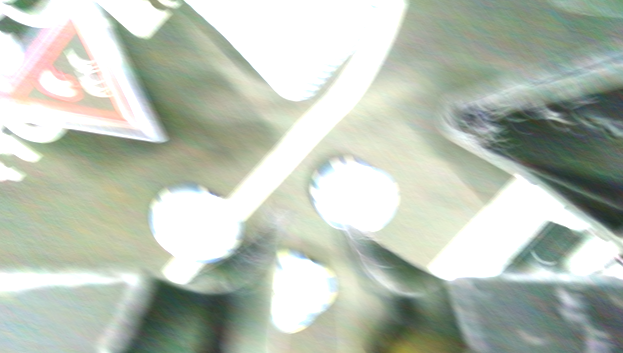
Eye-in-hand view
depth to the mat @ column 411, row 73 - 7 in
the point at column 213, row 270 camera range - 3 in
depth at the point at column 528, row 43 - 8 in
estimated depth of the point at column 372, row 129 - 7 in
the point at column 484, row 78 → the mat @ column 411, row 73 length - 2 in
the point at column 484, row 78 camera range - 8 in
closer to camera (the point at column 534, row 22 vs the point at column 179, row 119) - the point at column 179, row 119
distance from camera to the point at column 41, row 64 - 5 in
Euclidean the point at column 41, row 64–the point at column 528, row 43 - 10 in
